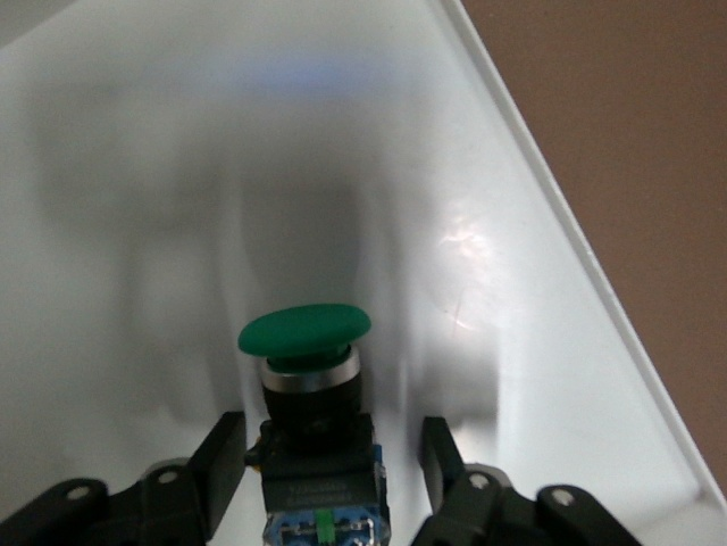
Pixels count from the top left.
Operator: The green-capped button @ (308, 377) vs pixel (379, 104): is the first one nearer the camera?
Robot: yes
